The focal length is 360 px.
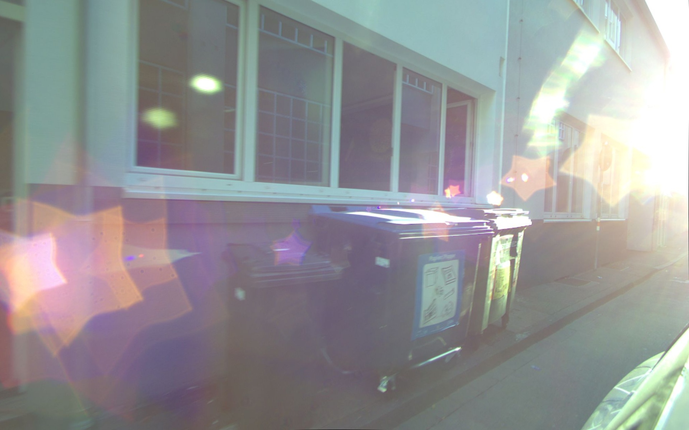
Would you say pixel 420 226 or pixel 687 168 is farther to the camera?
pixel 687 168

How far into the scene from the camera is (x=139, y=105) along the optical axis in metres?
2.43

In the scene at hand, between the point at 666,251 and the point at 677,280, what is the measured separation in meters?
7.29

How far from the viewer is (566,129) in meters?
8.58

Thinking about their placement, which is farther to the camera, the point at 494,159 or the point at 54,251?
the point at 494,159

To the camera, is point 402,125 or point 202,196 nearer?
point 202,196

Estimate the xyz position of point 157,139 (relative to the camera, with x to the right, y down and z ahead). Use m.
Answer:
(-1.30, -0.49, 2.53)

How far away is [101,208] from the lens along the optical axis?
2.06 meters

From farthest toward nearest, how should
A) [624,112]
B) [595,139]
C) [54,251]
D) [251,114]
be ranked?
[624,112]
[595,139]
[251,114]
[54,251]

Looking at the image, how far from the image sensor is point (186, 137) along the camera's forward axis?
2.71 m

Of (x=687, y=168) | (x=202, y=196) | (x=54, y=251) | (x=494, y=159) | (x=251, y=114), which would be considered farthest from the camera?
(x=687, y=168)

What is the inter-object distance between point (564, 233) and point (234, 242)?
683cm

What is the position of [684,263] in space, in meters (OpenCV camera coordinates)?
(10.53, 1.55, 10.88)

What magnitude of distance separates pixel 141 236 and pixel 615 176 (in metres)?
11.7

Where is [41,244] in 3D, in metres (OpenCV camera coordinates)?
(-1.60, 0.17, 1.91)

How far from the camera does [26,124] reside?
7114mm

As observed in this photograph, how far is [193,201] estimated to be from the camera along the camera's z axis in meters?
2.41

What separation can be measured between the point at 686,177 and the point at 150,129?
26.6 meters

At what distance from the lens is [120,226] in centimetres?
215

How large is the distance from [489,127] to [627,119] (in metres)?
7.37

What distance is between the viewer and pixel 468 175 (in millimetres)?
5443

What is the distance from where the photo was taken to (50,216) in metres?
1.93

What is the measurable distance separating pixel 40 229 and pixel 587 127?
9.69 meters
